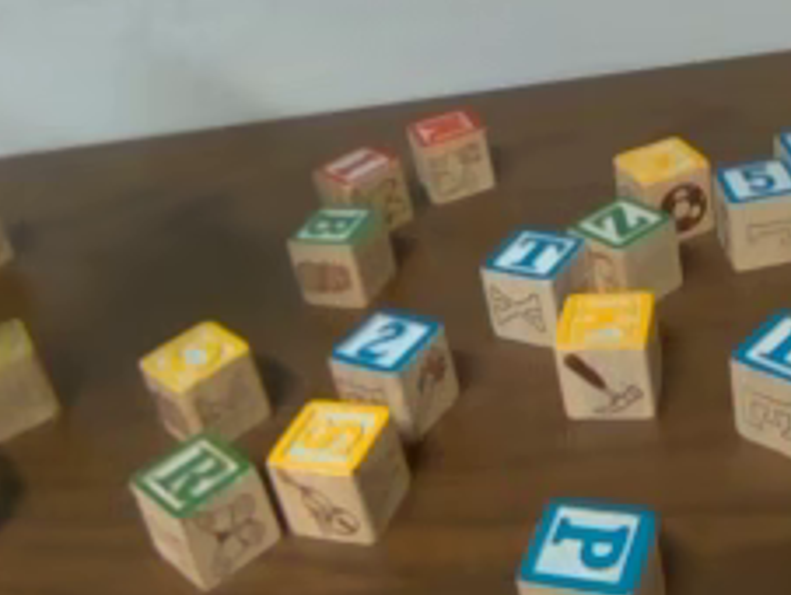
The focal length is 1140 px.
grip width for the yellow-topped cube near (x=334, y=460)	4.1 cm
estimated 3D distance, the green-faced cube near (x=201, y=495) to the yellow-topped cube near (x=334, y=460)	3.9 cm
